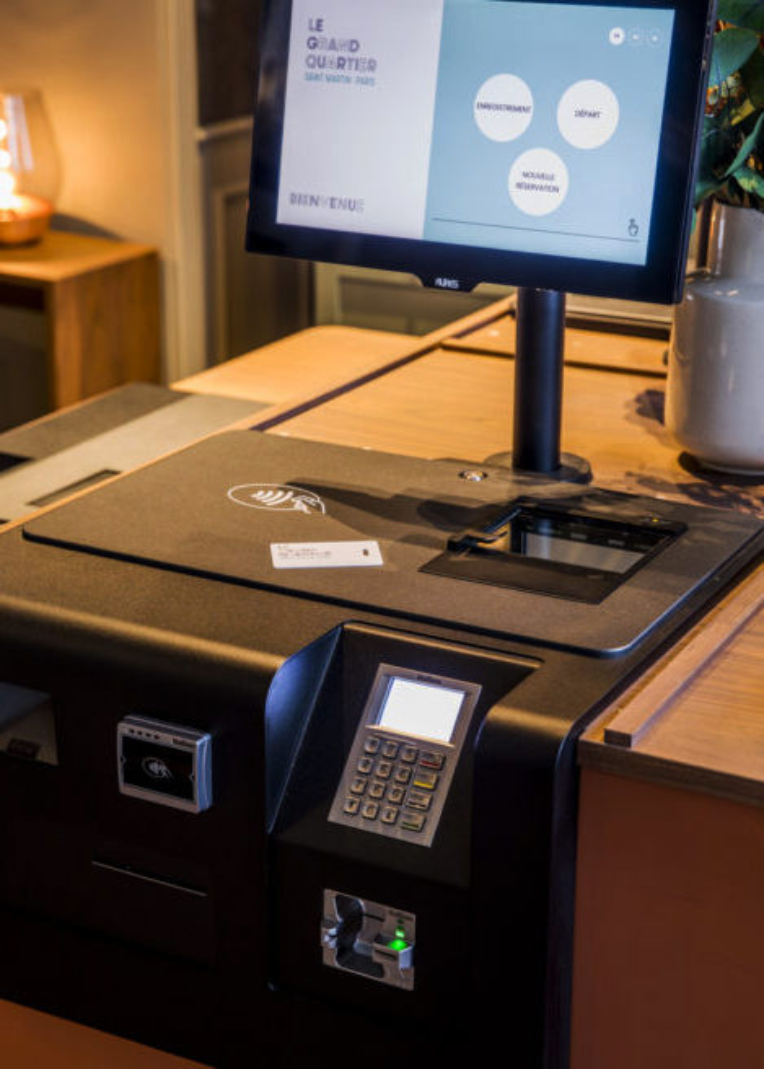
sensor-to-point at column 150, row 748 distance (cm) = 185
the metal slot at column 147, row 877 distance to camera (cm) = 191
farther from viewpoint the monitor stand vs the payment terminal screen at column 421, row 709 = monitor stand
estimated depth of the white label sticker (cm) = 197
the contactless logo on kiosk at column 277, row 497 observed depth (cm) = 211
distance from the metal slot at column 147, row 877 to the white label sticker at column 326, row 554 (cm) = 29
